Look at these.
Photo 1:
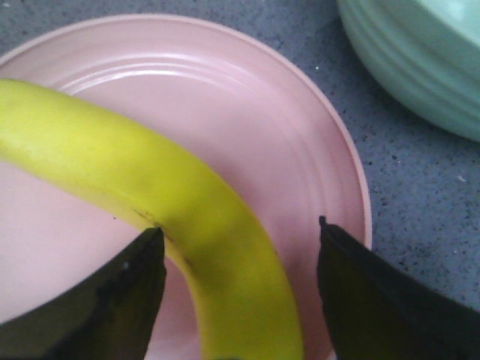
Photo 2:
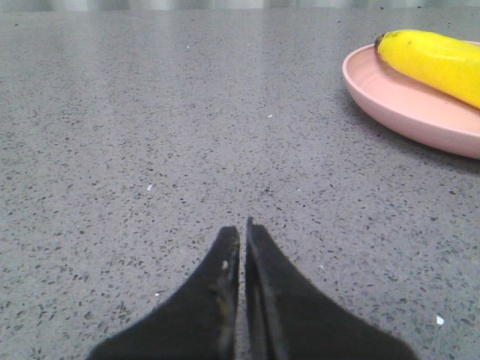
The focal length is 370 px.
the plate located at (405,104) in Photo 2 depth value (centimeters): 29.8
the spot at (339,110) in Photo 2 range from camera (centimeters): 29.7
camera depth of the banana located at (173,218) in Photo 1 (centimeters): 13.4
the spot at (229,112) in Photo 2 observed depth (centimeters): 29.5
